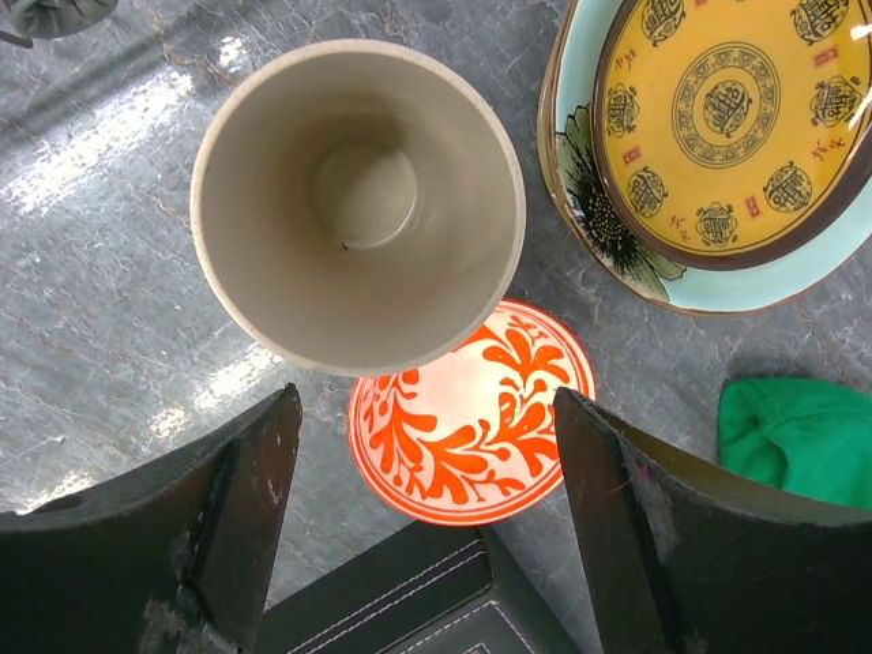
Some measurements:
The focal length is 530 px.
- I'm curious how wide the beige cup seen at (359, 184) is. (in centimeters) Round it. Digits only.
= 9
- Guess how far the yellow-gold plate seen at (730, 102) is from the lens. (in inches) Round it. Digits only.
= 10
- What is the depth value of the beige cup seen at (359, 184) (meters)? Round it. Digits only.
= 0.26
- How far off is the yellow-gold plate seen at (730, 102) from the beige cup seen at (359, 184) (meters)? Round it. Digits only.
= 0.18
